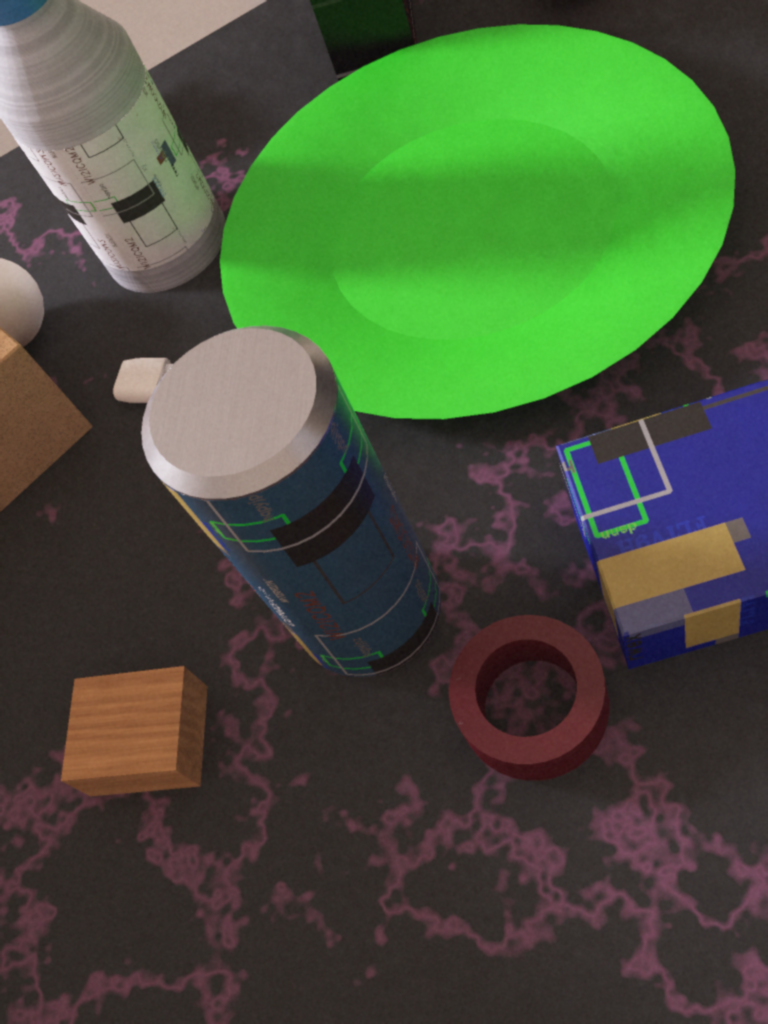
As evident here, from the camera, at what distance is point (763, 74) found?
0.46 meters

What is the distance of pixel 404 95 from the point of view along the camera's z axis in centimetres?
49.5

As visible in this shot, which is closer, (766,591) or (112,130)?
(766,591)

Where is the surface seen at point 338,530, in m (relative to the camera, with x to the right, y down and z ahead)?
(-0.012, 0.005, 0.289)

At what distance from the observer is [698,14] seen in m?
0.49

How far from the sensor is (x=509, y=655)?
1.156 ft

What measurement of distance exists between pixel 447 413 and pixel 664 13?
0.24m

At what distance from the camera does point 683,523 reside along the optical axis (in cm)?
33.7

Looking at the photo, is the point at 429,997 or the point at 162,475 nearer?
the point at 162,475

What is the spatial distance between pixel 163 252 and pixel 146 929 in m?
0.28

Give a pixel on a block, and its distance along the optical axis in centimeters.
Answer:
(136, 732), 36.1 centimeters

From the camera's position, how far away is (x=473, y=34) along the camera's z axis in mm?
495

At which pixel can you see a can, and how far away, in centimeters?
[294, 496], 26.8 centimeters

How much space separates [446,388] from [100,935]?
22.6 cm

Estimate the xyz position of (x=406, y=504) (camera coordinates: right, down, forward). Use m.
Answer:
(0.008, -0.003, 0.401)

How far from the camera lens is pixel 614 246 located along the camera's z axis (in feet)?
1.41

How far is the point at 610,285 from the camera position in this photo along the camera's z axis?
415mm

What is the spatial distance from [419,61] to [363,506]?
293mm

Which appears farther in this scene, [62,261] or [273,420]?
[62,261]
